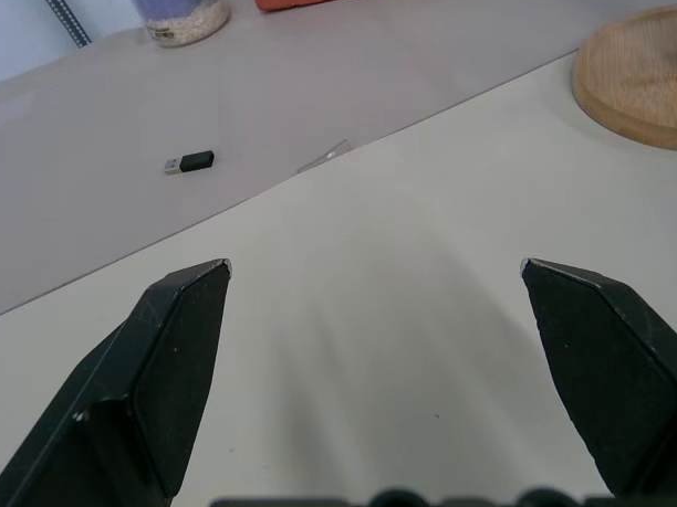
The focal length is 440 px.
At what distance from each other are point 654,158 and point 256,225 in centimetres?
20.8

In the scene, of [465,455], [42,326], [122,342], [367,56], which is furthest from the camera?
[367,56]

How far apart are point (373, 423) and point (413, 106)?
0.20 m

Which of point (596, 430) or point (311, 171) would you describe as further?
point (311, 171)

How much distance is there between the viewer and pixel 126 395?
0.190 feet

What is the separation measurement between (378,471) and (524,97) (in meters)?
0.23

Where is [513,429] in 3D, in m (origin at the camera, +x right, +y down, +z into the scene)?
(0.061, 0.061, 0.149)

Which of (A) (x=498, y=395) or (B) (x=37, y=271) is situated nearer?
(A) (x=498, y=395)

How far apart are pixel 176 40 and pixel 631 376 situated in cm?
46.4

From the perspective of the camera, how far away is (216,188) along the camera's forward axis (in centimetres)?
27.2

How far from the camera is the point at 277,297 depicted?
208mm

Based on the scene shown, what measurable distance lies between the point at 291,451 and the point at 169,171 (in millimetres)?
205

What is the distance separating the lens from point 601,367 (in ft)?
0.24

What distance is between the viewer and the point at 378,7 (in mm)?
382

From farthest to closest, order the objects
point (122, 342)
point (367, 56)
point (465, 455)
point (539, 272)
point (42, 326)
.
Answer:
point (367, 56)
point (42, 326)
point (465, 455)
point (539, 272)
point (122, 342)

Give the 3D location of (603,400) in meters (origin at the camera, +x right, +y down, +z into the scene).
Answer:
(0.045, 0.025, 0.072)

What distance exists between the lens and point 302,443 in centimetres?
16.4

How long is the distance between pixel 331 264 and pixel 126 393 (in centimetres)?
15.8

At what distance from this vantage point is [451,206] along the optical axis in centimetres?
22.0

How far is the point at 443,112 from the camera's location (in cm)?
26.9

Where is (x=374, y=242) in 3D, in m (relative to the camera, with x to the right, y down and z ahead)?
(0.018, -0.006, 0.216)

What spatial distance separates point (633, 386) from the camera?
6.5 cm

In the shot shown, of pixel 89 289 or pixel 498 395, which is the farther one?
pixel 89 289
